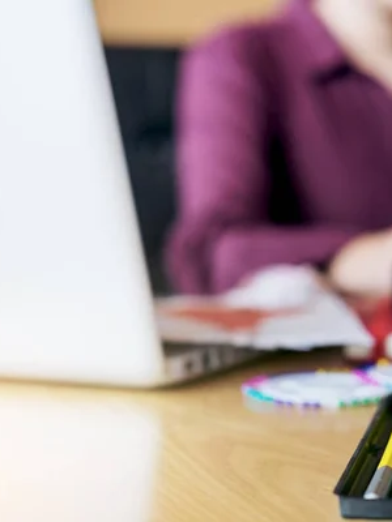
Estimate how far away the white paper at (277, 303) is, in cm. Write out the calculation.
Edge pixels: (156, 315), (358, 316)
True size ≈ 13.2 cm
Size in pixels = √((358 − 156)² + (316 − 315)²) = 202 px
Focal length ≈ 1790 px
Depth = focal length × true size ÷ size in pixels = 1790 × 13.2 ÷ 202 = 117.0 cm
